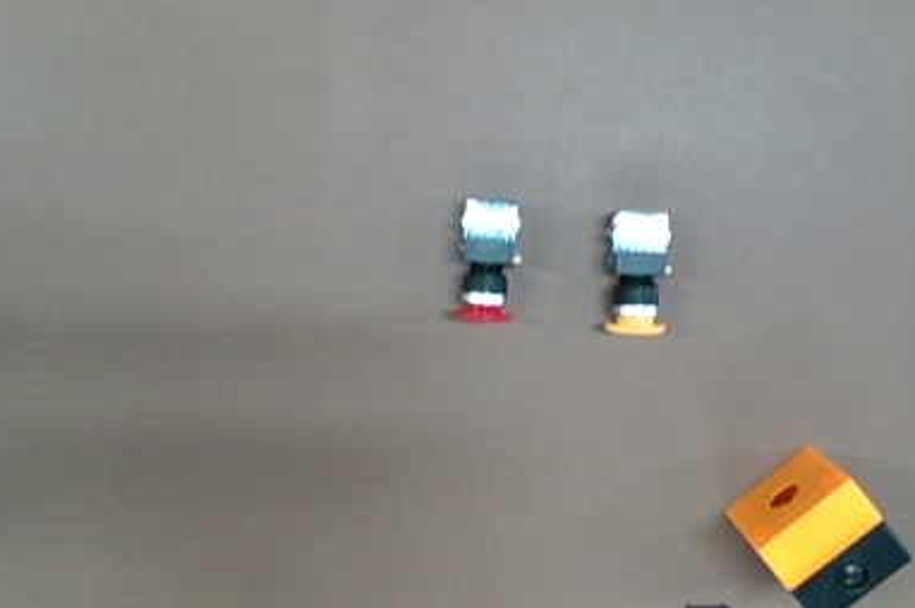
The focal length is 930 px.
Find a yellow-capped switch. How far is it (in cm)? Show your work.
Position in the image: (810, 523)
Edges: (771, 472), (865, 593)
Size in the image = sqrt((865 - 771)^2 + (593 - 472)^2) = 153 px
Physical size: about 9.2 cm
Distance from the camera = focal length * physical size / size in the image = 930 * 9.2 / 153 = 55.9 cm
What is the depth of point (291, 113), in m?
0.600
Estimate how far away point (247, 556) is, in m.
0.631
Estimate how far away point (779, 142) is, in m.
0.603
